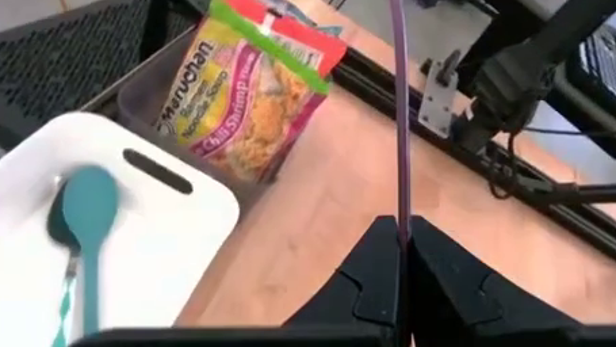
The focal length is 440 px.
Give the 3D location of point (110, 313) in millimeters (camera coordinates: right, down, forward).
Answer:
(-136, 97, 324)

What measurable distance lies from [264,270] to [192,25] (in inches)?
11.57

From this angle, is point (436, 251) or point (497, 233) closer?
point (436, 251)

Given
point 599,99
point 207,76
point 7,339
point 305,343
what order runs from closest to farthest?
point 305,343, point 7,339, point 207,76, point 599,99

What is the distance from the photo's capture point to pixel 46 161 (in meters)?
0.325

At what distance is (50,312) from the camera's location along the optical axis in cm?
31.1

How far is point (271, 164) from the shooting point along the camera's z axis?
15.53 inches

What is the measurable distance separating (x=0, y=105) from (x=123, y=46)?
23.7 cm

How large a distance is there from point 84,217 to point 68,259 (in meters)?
0.031

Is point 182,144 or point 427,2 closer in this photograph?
point 182,144

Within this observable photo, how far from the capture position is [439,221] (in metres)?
0.523

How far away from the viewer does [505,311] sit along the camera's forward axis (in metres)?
0.059

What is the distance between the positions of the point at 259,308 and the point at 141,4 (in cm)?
80.0

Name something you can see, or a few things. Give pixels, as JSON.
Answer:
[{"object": "thin purple-handled utensil", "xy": [404, 136]}]

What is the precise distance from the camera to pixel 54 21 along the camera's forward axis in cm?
82.1

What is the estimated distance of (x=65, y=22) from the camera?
82.9cm

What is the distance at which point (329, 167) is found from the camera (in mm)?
503

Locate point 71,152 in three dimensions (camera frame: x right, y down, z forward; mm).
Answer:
(-171, -16, 336)
